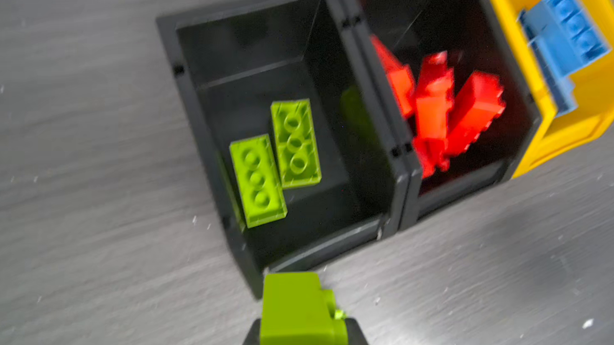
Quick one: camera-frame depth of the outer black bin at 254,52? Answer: 22.7 cm.
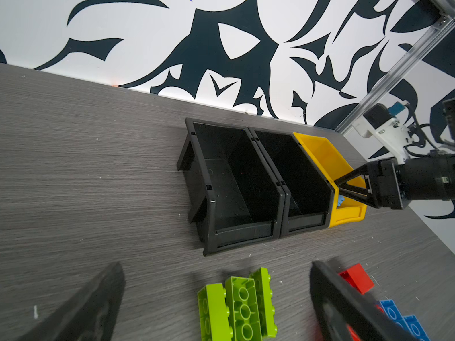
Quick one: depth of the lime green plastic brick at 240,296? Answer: 22.7 cm.
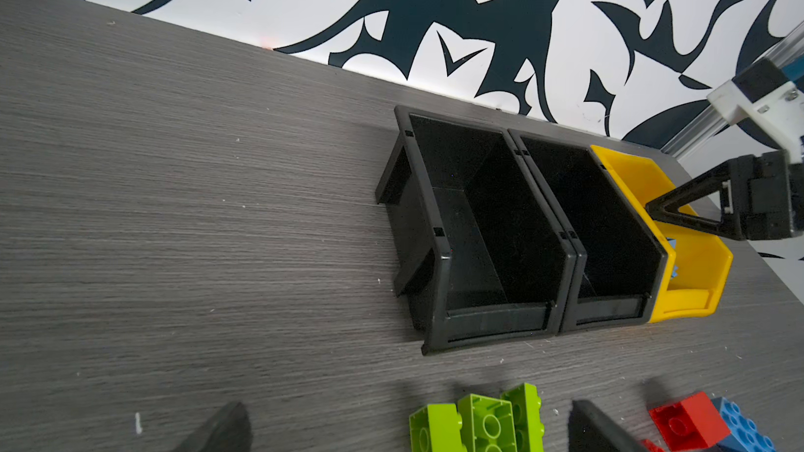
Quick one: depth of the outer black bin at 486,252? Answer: 33.1 cm.
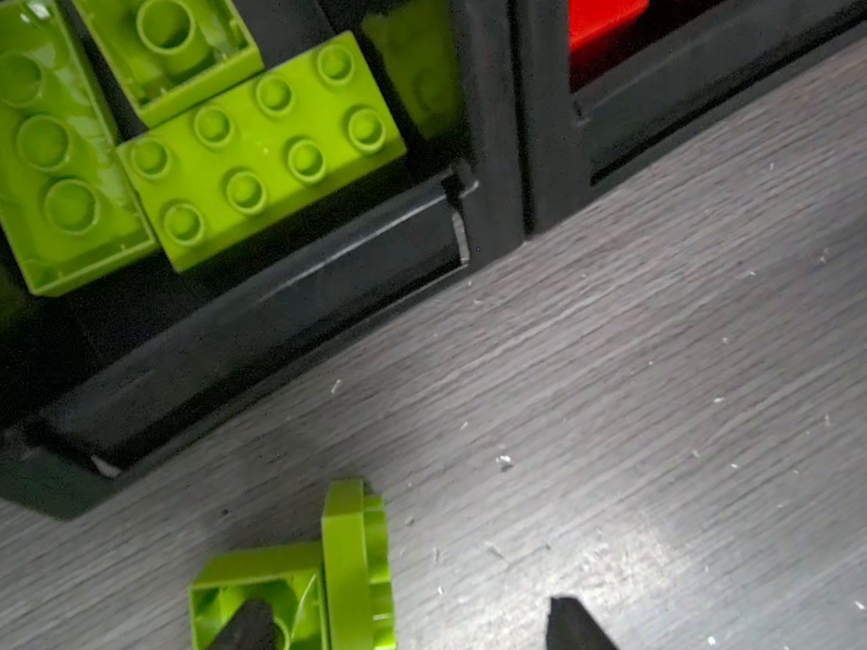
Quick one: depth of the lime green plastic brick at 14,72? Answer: 12.5 cm.
